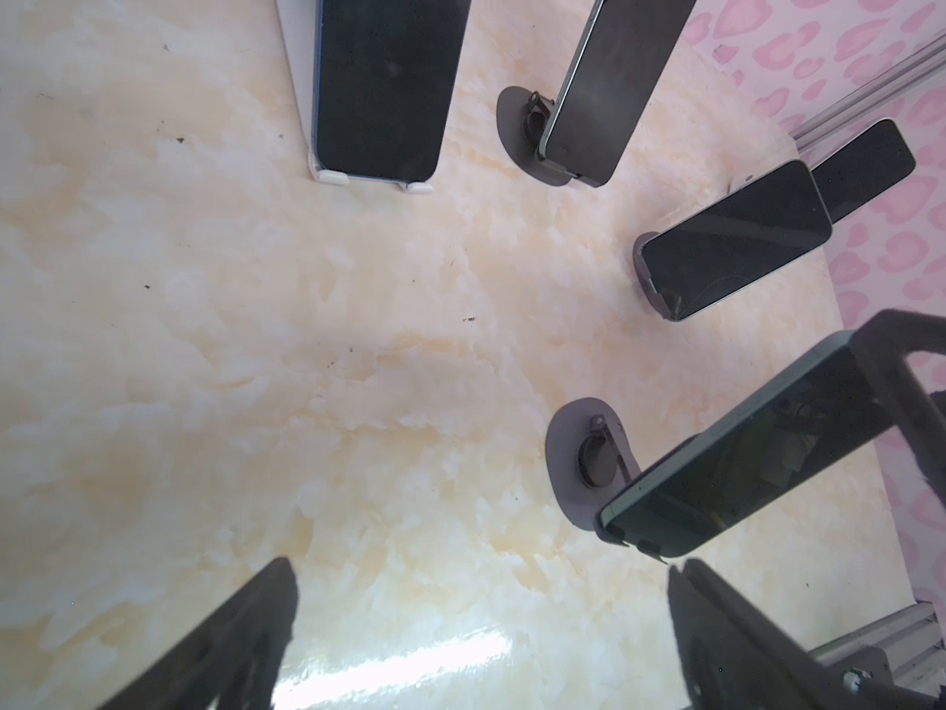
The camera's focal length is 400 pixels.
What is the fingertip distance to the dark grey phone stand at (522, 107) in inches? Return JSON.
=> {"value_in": 13.5}
